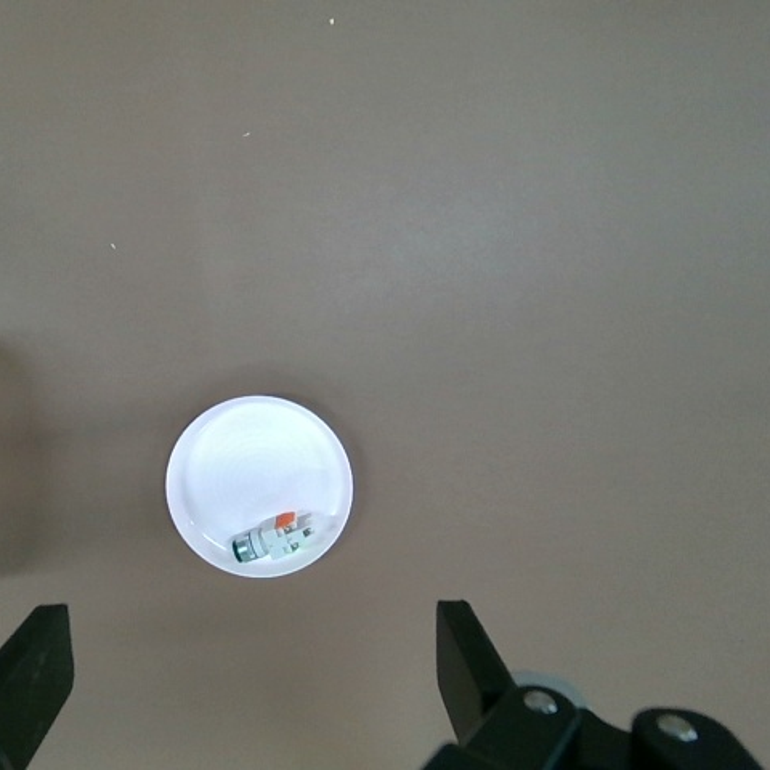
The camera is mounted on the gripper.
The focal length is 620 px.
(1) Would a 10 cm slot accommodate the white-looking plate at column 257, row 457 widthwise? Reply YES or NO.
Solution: NO.
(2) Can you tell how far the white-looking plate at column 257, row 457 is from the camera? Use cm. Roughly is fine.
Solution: Around 62 cm.
